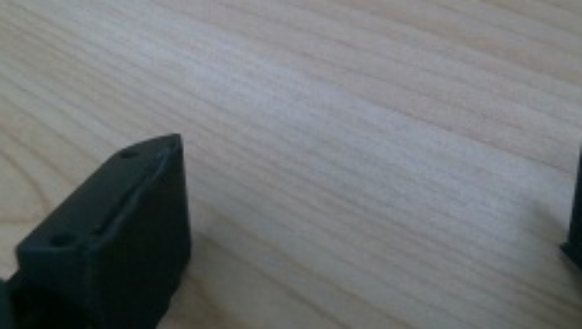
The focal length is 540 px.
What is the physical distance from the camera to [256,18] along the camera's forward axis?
0.132 m

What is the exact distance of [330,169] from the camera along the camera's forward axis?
114 millimetres

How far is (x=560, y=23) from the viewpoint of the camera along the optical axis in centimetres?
12.7

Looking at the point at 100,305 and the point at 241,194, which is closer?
the point at 100,305

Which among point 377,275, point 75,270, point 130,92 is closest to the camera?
point 75,270

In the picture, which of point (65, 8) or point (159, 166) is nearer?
point (159, 166)

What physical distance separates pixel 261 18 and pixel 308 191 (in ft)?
0.156

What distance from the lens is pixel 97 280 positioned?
63mm

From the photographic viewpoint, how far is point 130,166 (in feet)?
0.264

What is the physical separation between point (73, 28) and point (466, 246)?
0.344ft

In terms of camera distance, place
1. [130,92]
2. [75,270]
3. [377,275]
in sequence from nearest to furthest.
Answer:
[75,270] → [377,275] → [130,92]

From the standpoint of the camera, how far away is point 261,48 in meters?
0.128

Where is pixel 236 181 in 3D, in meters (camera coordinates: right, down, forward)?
(-0.011, 0.003, 0.114)

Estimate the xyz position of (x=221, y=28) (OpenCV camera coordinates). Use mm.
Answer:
(-17, -33, 131)

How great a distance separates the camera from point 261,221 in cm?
11.0

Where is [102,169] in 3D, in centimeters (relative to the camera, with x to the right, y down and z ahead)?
(-2.7, 0.1, 8.0)

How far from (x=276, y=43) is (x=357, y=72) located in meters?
0.021

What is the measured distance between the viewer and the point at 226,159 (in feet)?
0.381

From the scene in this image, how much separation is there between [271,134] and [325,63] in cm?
2.3

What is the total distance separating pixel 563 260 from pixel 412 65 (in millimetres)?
53

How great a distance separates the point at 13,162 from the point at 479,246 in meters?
0.098

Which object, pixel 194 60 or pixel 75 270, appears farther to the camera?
pixel 194 60

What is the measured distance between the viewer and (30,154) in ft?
0.392
